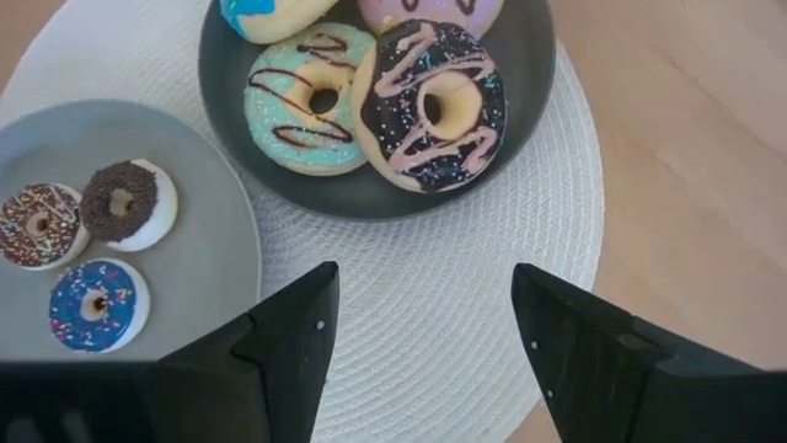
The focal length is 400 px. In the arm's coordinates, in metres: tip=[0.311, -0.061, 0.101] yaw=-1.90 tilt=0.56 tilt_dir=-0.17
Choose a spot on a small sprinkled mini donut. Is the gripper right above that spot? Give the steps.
Small sprinkled mini donut: pixel (44, 238)
Spot straight below the gripper: (433, 296)
Gap right in the image ≈ -0.207 m
Gap up in the image ≈ 0.030 m
Image right, in the arm's axes = (cos(yaw), sin(yaw)) = (cos(-1.90), sin(-1.90)) = (-0.323, -0.946)
Image up, in the arm's axes = (-sin(yaw), cos(yaw)) = (0.946, -0.323)
Move = gap right × image right + gap up × image up = -0.207 × (-0.323, -0.946) + 0.030 × (0.946, -0.323) = (0.095, 0.186) m
Goal = tip + move = (0.311, -0.061) + (0.095, 0.186) = (0.406, 0.125) m
Length of the move = √(0.095² + 0.186²) = 0.209 m
Lined up (within 0.02 m)? 0.209 ≥ 0.02, so no
